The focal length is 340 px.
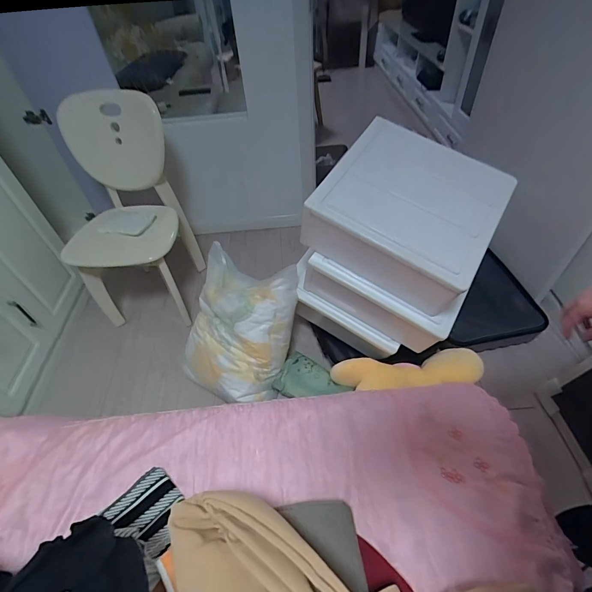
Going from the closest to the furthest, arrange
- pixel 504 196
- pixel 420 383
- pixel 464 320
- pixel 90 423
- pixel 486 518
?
1. pixel 486 518
2. pixel 90 423
3. pixel 504 196
4. pixel 420 383
5. pixel 464 320

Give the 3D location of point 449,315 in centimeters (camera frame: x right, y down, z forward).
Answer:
(44.5, 5.8, 99.3)

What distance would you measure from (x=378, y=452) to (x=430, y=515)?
0.482ft

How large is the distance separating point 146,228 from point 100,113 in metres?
0.447

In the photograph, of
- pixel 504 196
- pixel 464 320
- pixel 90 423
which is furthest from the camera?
pixel 464 320

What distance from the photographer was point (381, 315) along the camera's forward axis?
1.087m

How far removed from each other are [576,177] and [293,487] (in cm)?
156.2

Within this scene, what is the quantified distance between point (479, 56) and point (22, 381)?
276.0 centimetres

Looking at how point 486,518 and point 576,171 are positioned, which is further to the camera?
point 576,171

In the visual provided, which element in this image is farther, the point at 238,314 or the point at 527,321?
the point at 527,321

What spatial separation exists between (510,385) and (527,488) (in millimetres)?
684

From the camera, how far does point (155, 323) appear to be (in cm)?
163.7

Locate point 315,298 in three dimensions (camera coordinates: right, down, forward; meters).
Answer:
(0.068, 0.008, 1.208)

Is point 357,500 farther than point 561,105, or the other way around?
point 561,105

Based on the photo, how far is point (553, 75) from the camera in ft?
4.380

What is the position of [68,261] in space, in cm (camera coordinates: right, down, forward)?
(-82.7, -12.6, 125.1)

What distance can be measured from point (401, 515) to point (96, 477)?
65.4 cm

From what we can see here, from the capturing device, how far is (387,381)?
1147 millimetres

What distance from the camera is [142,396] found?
152.0 centimetres

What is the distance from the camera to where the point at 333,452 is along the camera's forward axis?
767 mm

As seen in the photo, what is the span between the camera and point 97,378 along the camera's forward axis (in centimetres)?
146.2

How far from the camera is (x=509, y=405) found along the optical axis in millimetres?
1278

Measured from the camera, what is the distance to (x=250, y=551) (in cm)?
47.5
